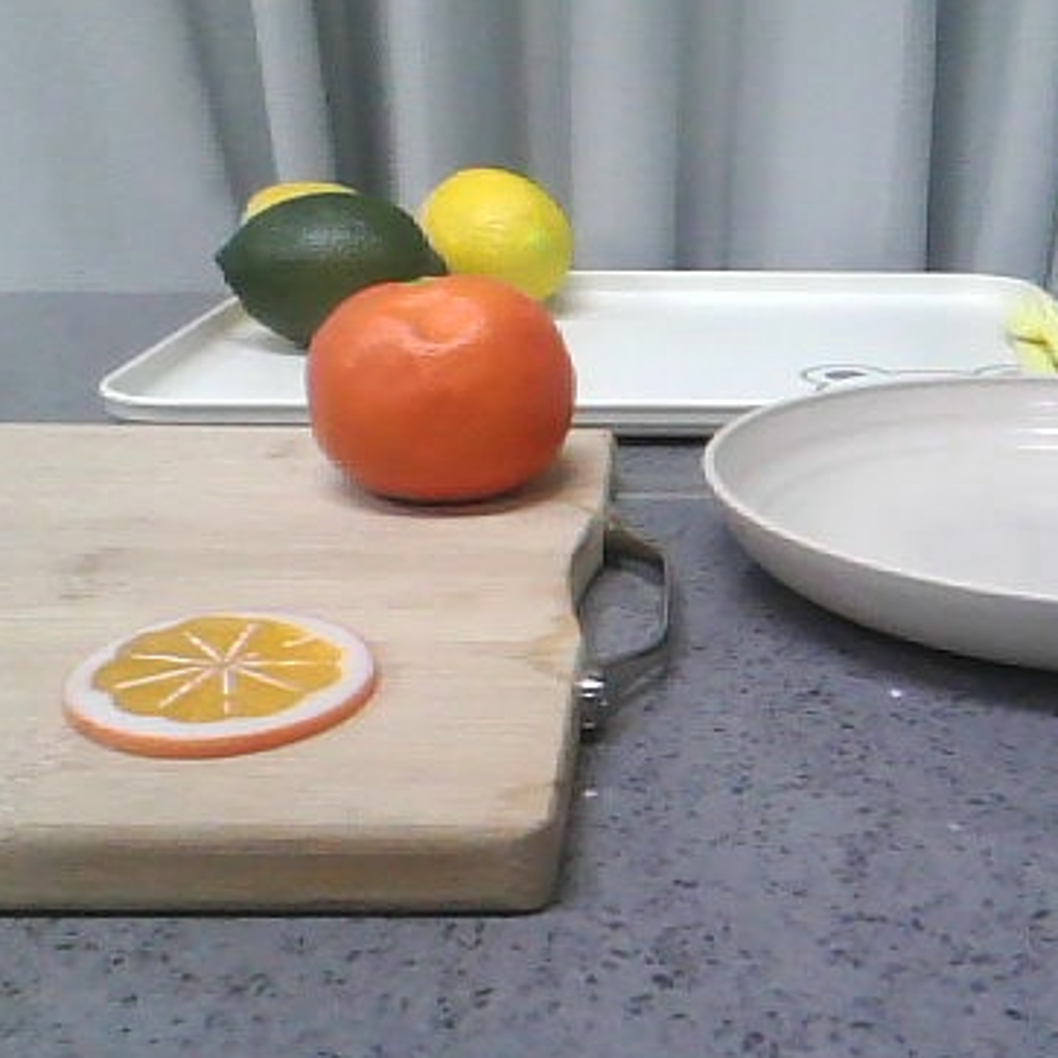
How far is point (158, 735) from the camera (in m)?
0.250
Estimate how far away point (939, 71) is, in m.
0.769
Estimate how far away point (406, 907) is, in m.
0.235
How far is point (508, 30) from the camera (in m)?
0.800
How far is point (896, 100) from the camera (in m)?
0.722
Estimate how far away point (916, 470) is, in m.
0.445
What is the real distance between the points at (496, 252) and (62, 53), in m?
0.255
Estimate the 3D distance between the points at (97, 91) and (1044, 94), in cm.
47.3
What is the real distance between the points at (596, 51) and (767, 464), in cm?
38.9
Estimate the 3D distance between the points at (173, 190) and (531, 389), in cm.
46.2
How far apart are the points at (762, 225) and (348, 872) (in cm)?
61.4
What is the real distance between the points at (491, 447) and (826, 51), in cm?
45.8
